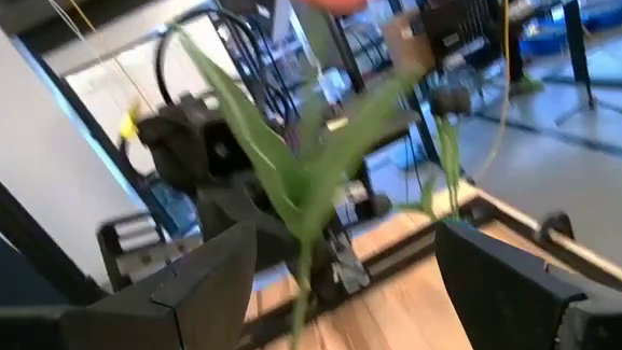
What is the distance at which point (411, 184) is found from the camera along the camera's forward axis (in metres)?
2.65

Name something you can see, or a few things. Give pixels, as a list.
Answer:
- leaves (289,191)

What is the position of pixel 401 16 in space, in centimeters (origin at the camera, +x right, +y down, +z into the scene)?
(58.1, -101.6, 222.9)

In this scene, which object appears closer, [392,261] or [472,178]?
[392,261]

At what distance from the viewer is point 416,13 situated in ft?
7.18

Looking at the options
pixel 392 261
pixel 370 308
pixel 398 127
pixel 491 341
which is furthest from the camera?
pixel 398 127

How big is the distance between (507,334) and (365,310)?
631 millimetres

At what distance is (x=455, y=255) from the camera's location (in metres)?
0.09

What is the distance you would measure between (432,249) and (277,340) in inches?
14.14

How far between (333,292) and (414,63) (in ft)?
6.38

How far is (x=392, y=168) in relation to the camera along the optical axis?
3.01 metres

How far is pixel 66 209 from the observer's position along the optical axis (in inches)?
118.85

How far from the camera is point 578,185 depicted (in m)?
1.90

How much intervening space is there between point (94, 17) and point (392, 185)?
2894 millimetres

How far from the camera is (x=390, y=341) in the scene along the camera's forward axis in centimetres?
57.6

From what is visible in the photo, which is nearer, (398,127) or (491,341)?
(491,341)

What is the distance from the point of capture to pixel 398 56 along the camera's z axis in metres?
2.35

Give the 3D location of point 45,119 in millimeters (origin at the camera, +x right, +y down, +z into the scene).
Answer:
(-2207, -467, 2934)
